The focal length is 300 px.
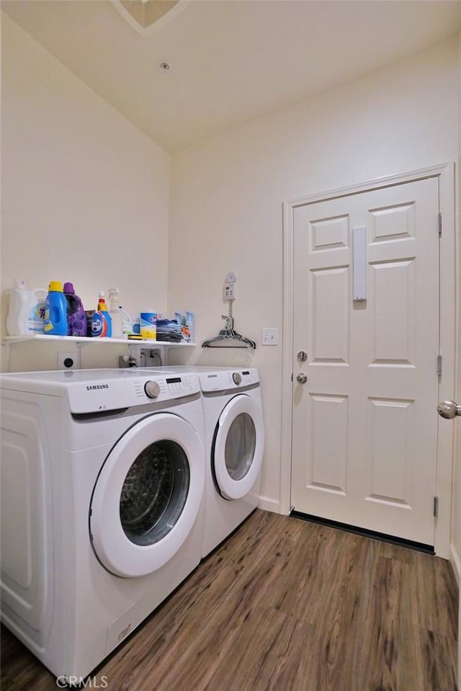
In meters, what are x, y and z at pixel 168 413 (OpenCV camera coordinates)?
(-0.24, 0.27, 1.19)

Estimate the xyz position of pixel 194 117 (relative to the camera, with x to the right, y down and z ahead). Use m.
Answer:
(-0.25, -1.57, 2.10)

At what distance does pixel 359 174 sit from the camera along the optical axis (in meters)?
1.77

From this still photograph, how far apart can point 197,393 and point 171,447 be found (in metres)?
0.25

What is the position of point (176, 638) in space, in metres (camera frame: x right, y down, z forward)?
(-0.19, 1.05, 1.09)

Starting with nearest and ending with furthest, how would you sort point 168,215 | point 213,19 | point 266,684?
1. point 266,684
2. point 213,19
3. point 168,215

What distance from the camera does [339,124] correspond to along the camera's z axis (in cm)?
184

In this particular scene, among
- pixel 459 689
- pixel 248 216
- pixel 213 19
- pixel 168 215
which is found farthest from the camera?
pixel 168 215

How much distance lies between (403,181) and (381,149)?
0.24 m

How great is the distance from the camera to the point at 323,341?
186cm

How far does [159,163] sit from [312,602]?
9.47 ft

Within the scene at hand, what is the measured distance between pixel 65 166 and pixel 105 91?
60 cm

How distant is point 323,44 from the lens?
1.57 metres

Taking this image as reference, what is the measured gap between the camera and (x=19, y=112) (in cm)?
150

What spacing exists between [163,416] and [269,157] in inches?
73.7

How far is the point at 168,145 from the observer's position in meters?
2.39

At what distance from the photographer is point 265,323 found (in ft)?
6.66

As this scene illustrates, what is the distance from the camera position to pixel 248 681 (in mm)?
952

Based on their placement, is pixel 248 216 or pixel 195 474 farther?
pixel 248 216

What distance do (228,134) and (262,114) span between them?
0.92 ft

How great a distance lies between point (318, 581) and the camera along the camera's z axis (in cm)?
137

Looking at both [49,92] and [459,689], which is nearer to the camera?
[459,689]
